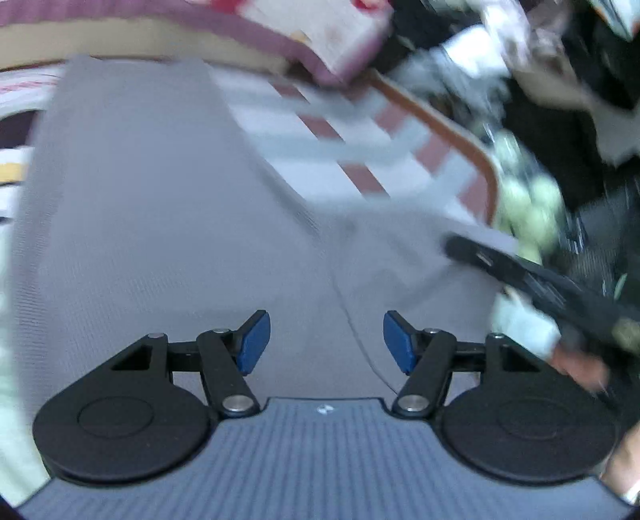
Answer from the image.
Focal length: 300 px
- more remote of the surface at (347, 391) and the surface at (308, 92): the surface at (308, 92)
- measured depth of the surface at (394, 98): 56 centimeters
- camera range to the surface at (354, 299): 26 centimeters
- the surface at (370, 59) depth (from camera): 56 centimeters
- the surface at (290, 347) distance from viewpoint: 21 centimeters
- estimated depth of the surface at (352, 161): 46 centimeters
